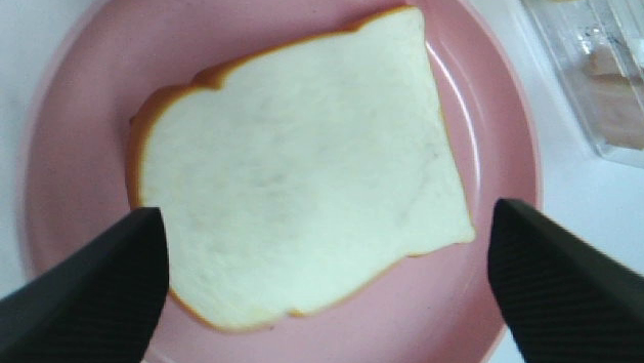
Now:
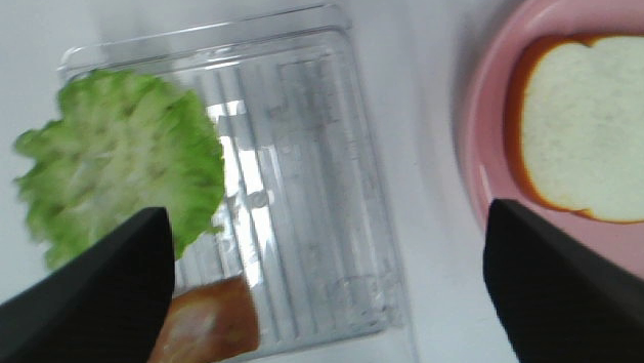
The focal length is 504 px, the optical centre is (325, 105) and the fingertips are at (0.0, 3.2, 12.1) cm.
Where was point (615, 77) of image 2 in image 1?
[268, 119]
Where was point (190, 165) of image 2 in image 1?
out of view
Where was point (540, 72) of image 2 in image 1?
[154, 157]
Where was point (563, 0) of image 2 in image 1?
[144, 38]
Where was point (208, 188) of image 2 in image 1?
out of view
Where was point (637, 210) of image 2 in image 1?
[356, 277]
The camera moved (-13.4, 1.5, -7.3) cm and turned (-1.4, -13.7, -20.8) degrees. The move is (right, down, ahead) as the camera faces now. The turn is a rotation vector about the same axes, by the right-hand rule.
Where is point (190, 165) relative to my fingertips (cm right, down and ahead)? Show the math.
Same point in image 1: out of view, so can't triangulate
Depth by eye ≈ 27.2 cm
Right of the camera = (x − centre x) × depth ÷ focal length = (190 − 325) × 27.2 ÷ 504 = -7.3 cm
Down from the camera = (y − centre y) × depth ÷ focal length = (165 − 105) × 27.2 ÷ 504 = 3.2 cm
Offset = (right, down, depth) − fingertips = (-7.3, 3.2, 27.2) − (0.0, 3.2, 12.1) = (-7.3, 0.0, 15.1) cm
Is that point where the fingertips would close? no
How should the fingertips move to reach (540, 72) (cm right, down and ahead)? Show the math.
Same point in image 1: (154, 157)
Lens distortion: small
With the camera's turn undone = (154, 157) rotated by (1.4, 13.7, 20.8) degrees = (274, 103)
Disparity in x = 274 − 540 = -266 px
Pixels from centre = 274 − 325 = -51 px
Depth = (focal length × move right − pixels from centre × move ahead) ÷ disparity = (504 × (-13.4) − (-51) × (-7.3)) ÷ (-266) = (-6753.6 − 372.3) ÷ (-266) = -7125.9 ÷ (-266) = 26.8 cm
Right of the camera = (x − centre x) × depth ÷ focal length = (540 − 325) × 26.8 ÷ 504 = 11.4 cm
Down from the camera = (y − centre y) × depth ÷ focal length = (72 − 105) × 26.8 ÷ 504 = -1.8 cm
Offset = (right, down, depth) − fingertips = (11.4, -1.8, 26.8) − (0.0, 3.2, 12.1) = (11.4, -5.0, 14.7) cm
Is that point where the fingertips would close? no
